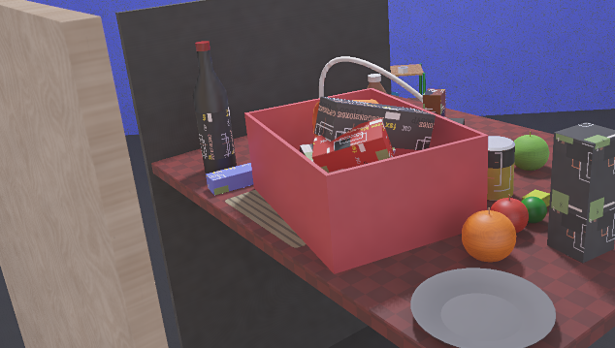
Operator: Who is nearer to the camera, the plate at (483,309) or the ball at (534,208)? Use a full sentence.
Robot: In the comparison between the plate at (483,309) and the ball at (534,208), the closer to the camera is the plate.
Operator: From the ball at (534,208), how far is the box at (585,190)? Use a full sentence.
Robot: Measured point to point, the ball at (534,208) and the box at (585,190) are 15.0 centimeters apart.
Operator: Is it the box at (585,190) or point (436,140) that's farther from the camera? Use a full sentence.
Robot: Depth comparison of the box at (585,190) and point (436,140): the farther is point (436,140).
Operator: How far does the camera sit from the can at (500,168)? Use a full sentence.
Robot: The estimated depth of the can at (500,168) from the camera is 111.2 centimeters.
Operator: From this vantage point, how far off is point (247,181)? Tell me briefly.
Robot: Measured from the camera, point (247,181) is 131.3 centimeters away.
Operator: Find out if point (178,33) is farther than 90 centimeters from the camera
Robot: Yep
Operator: What's the distance between the can at (500,168) and the plate at (483,309)? Use a full sentence.
Robot: The 3D distance between the can at (500,168) and the plate at (483,309) comes to 36.0 centimeters.
